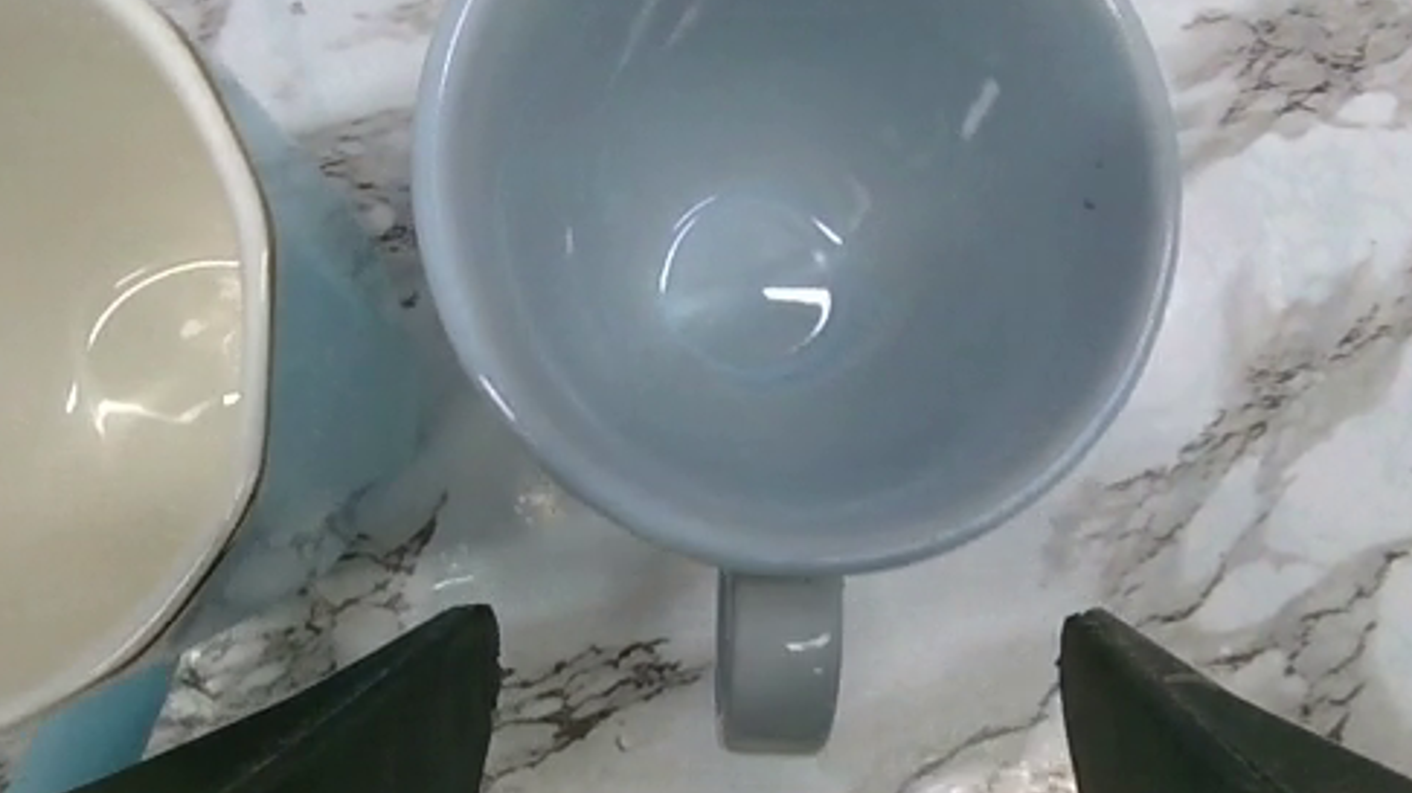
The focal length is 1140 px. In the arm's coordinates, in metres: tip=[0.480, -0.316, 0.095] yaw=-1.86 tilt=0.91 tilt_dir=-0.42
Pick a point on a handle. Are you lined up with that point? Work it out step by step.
Handle: at (780, 625)
Spot straight below the gripper: (775, 639)
Offset right in the picture ≈ -0.002 m
Offset up in the picture ≈ 0.003 m
Picture right, in the arm's axes = (cos(yaw), sin(yaw)) = (cos(-1.86), sin(-1.86)) = (-0.285, -0.958)
Picture up, in the arm's axes = (-sin(yaw), cos(yaw)) = (0.958, -0.285)
Move = offset right × picture right + offset up × picture up = -0.002 × (-0.285, -0.958) + 0.003 × (0.958, -0.285) = (0.003, 0.001) m
Target = tip + move = (0.480, -0.316) + (0.003, 0.001) = (0.483, -0.315) m
Distance to move = √(0.003² + 0.001²) = 0.003 m
Lined up (within 0.02 m)? 0.003 < 0.02, so yes
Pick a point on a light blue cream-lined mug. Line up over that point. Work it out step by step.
Light blue cream-lined mug: at (155, 379)
Spot straight below the gripper: (775, 639)
Offset right in the picture ≈ -0.103 m
Offset up in the picture ≈ 0.041 m
Picture right, in the arm's axes = (cos(yaw), sin(yaw)) = (cos(-1.86), sin(-1.86)) = (-0.285, -0.958)
Picture up, in the arm's axes = (-sin(yaw), cos(yaw)) = (0.958, -0.285)
Move = offset right × picture right + offset up × picture up = -0.103 × (-0.285, -0.958) + 0.041 × (0.958, -0.285) = (0.069, 0.087) m
Target = tip + move = (0.480, -0.316) + (0.069, 0.087) = (0.549, -0.229) m
Distance to move = √(0.069² + 0.087²) = 0.111 m
Lined up before the move (within 0.02 m)? 0.111 ≥ 0.02, so no
